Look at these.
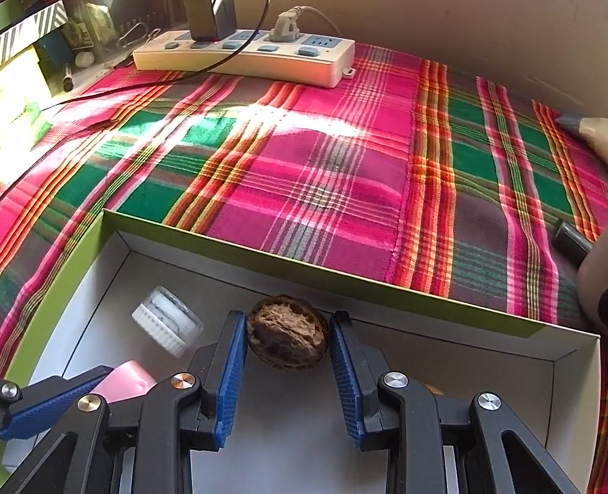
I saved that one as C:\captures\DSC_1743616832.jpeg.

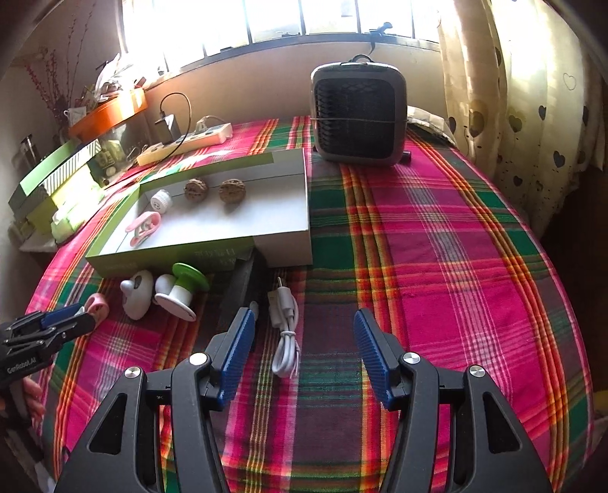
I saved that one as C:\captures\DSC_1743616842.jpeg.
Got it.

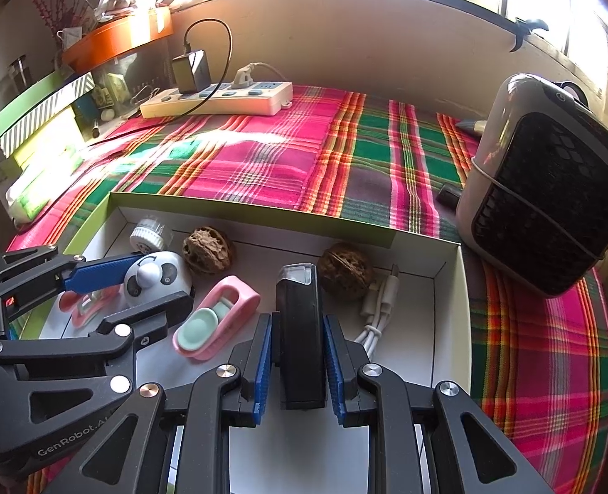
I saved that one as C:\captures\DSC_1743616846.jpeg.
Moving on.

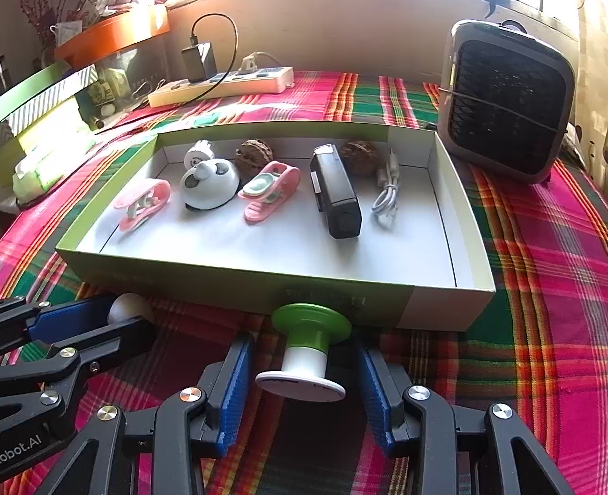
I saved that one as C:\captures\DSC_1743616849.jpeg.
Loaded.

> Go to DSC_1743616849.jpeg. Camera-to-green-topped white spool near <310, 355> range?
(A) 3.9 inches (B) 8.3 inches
A
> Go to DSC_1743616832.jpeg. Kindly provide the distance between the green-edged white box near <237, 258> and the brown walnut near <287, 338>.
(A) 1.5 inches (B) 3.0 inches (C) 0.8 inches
A
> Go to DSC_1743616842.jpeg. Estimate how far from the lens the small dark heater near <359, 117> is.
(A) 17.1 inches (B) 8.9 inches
B
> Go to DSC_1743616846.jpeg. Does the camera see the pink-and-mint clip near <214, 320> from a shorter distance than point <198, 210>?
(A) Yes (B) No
A
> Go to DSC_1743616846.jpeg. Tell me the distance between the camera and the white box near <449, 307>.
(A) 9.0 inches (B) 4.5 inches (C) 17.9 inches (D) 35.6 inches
B
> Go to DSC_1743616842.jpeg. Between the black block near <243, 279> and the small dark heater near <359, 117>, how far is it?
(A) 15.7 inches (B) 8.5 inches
B
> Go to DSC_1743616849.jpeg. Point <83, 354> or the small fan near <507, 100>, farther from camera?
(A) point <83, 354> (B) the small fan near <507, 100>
B
